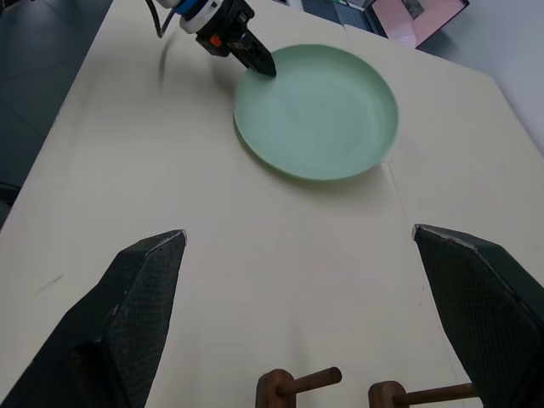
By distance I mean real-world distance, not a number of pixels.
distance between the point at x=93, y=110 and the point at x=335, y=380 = 32 cm.
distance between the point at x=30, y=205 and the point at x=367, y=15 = 97 cm.
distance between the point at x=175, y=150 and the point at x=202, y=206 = 7 cm.
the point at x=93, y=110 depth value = 33 cm.
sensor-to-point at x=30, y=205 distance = 27 cm.
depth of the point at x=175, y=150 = 34 cm.
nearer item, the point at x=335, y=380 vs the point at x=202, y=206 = The point at x=335, y=380.
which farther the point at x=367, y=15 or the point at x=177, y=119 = The point at x=367, y=15.
